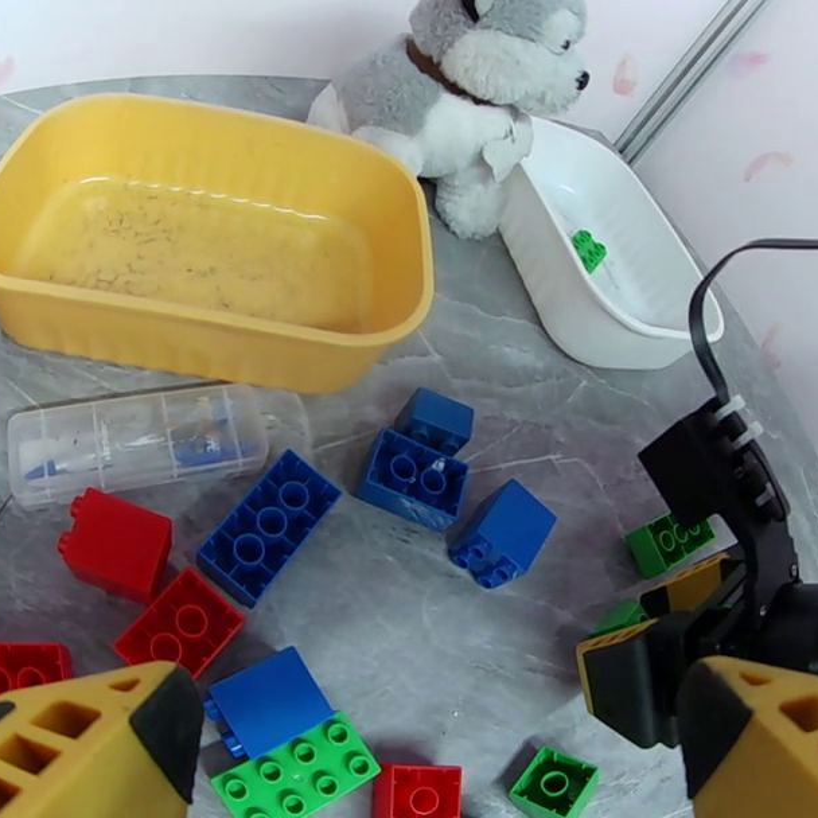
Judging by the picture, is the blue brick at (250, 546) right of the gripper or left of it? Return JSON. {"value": "left"}
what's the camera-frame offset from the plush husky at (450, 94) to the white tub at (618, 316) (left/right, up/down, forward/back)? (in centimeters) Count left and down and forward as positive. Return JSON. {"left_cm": -10.5, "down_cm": 13.3, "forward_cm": 3.6}
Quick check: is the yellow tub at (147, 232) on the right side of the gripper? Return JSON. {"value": false}
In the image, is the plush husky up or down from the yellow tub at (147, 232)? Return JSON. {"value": "up"}
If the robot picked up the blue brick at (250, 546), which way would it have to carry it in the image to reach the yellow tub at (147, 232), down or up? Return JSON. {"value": "up"}
